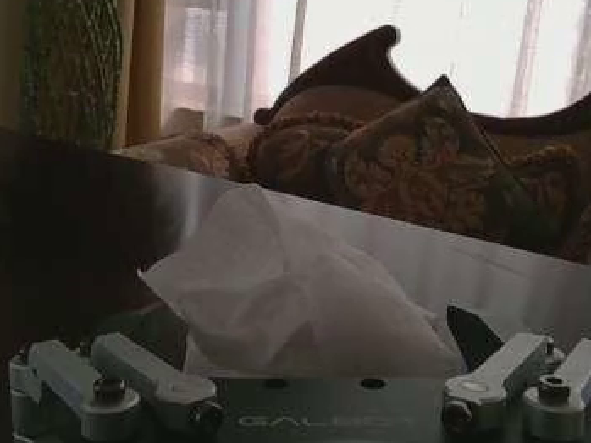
Between the spot at <207, 0> and the spot at <78, 53>, what's closest to the camera?
1. the spot at <78, 53>
2. the spot at <207, 0>
1. the spot at <78, 53>
Now find how far the spot at <522, 93> is from the spot at <429, 271>.
1. 1.1 metres
2. 0.4 metres
3. 1.9 metres
4. 0.6 metres
3. 1.9 metres
Which is farther from the spot the photo was taken from, the spot at <429, 271> or the spot at <200, 149>?
1. the spot at <200, 149>
2. the spot at <429, 271>
1. the spot at <200, 149>
